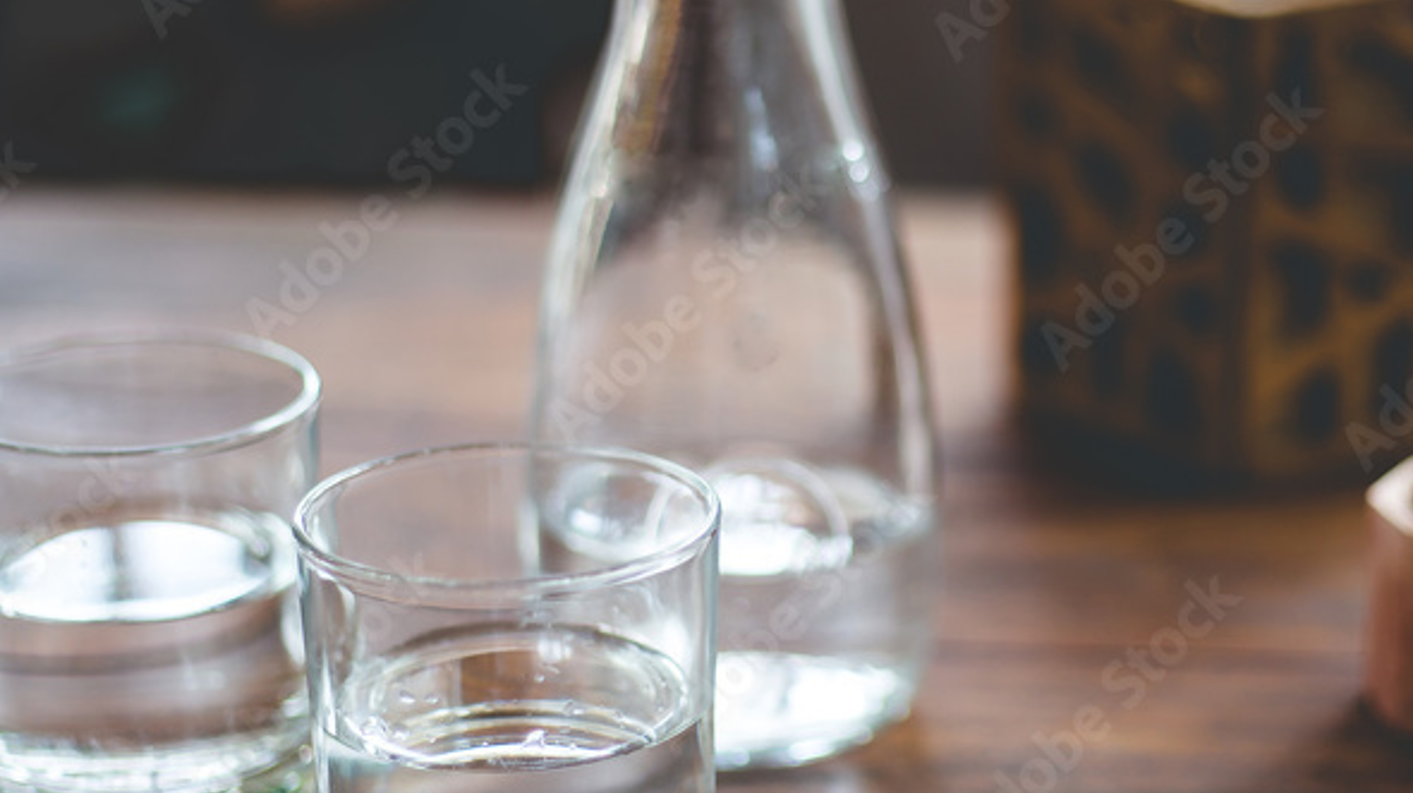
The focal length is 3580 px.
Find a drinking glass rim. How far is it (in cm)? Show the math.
Position in the image: (494, 588)
Edge pixels: (298, 535), (714, 516)
Span in pixels = √((714 - 298)² + (535 - 516)²) = 416 px
Actual span ≈ 7.9 cm
Distance = focal length × actual span / span in pixels = 3580 × 7.9 / 416 = 68.0 cm
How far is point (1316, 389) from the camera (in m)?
0.937
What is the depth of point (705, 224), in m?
0.807
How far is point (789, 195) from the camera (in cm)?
80.7
